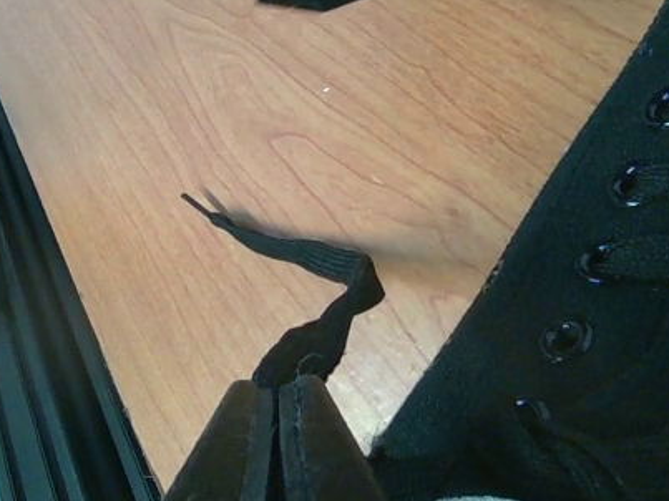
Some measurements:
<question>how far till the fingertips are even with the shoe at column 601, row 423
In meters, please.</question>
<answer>0.006 meters or so.</answer>
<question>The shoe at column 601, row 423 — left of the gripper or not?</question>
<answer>no</answer>
